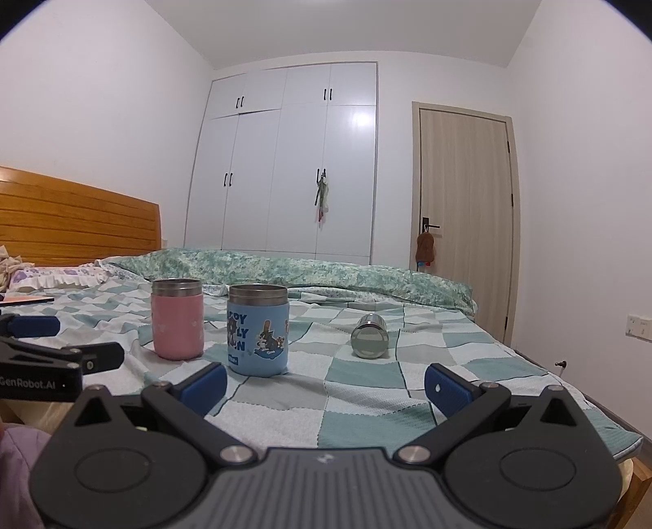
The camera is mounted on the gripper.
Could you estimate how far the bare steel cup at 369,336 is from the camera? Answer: Approximately 51 cm.
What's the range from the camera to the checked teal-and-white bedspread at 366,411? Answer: Estimated at 28 cm.
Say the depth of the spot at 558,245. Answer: It's roughly 158 cm from the lens.
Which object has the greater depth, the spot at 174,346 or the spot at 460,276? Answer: The spot at 460,276, by depth.
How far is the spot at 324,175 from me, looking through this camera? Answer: Roughly 238 cm from the viewpoint.
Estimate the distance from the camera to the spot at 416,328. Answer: The camera is 68 cm from the spot at 416,328.
